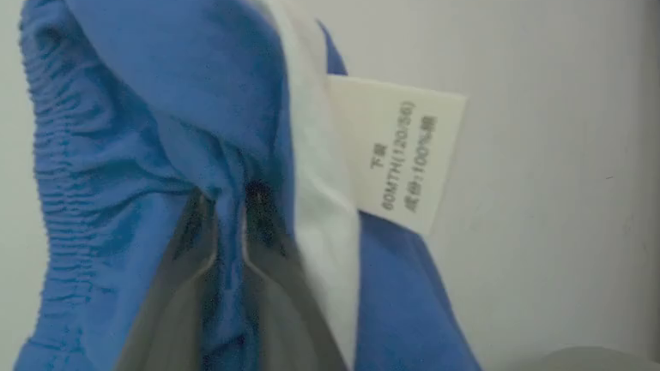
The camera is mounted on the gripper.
For this image, determine the depth of point (583, 356).
(A) 43.9cm
(B) 76.0cm
B

how much farther is point (645, 239) compared to point (533, 164)
(A) 34.2cm
(B) 19.3cm
B

Please report the distance between the lens and point (497, 150).
(A) 71.1cm
(B) 38.4cm
A

How much farther off is point (505, 110) than point (422, 32)?
(A) 16.2cm
(B) 5.5cm
(C) 27.8cm
(D) 9.5cm
A

I need to know if point (640, 133) is closer than 60cm to the camera.
(A) Yes
(B) No
B

Point (497, 150) is how far from point (533, 164)?
(A) 15.8cm
(B) 8.6cm
(C) 4.7cm
(D) 2.6cm
B

